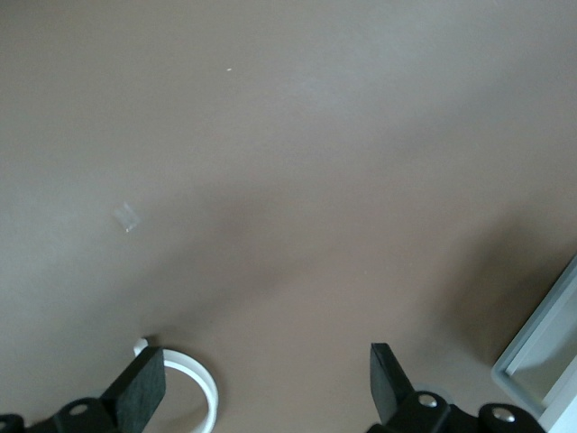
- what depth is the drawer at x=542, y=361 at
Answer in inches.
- It's 19.4 in away.
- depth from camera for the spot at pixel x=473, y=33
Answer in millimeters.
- The depth is 414 mm.
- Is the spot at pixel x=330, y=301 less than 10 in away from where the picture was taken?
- No.
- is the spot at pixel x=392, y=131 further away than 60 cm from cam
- No.
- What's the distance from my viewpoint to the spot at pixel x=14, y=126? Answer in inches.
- I'd estimate 15.3 in.
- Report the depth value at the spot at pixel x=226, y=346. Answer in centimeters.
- Somewhere near 47.6 cm.
